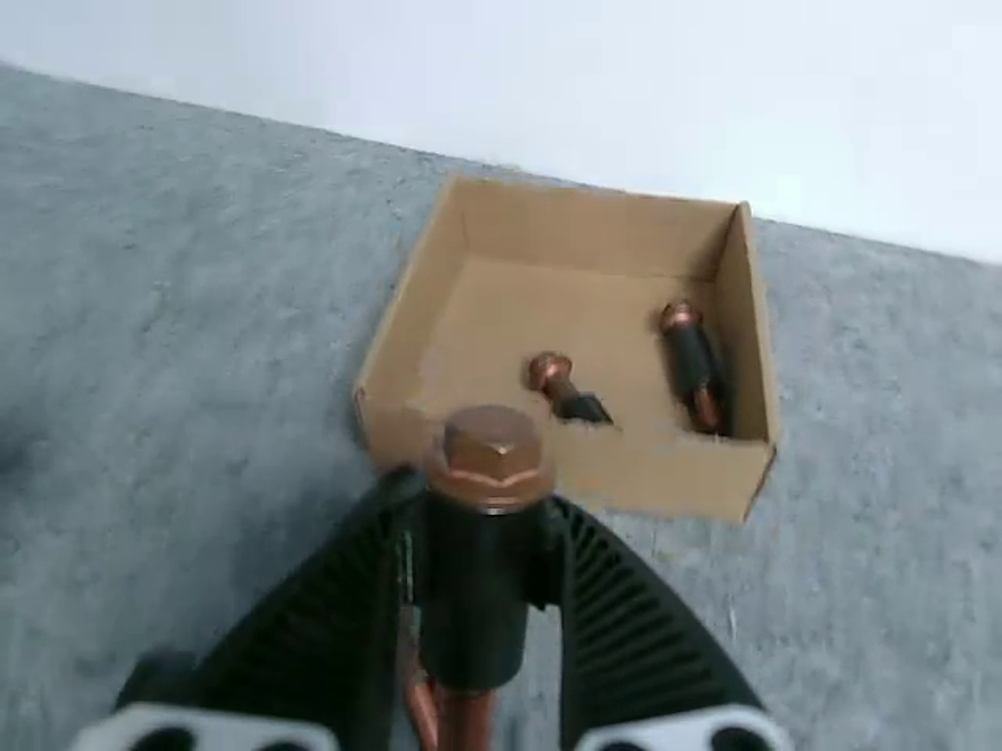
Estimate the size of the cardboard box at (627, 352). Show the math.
Actual size ≈ 15.1 cm
Edge pixels: (379, 329), (772, 366)
Size in pixels = √((772 − 379)² + (366 − 329)²) = 395 px
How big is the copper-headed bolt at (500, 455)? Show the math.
Actual size ≈ 1.9 cm
Edge pixels: (428, 480), (541, 442)
Size in pixels = √((541 − 428)² + (480 − 442)²) = 119 px
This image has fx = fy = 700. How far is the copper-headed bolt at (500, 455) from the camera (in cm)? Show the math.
Depth = focal length × actual size ÷ size in pixels = 700 × 1.9 ÷ 119 = 11.2 cm
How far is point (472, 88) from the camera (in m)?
0.440
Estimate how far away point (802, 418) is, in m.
0.316
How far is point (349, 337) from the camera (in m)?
0.349
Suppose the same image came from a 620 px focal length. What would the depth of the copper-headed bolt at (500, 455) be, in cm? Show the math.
Depth = focal length × actual size ÷ size in pixels = 620 × 1.9 ÷ 119 = 9.9 cm
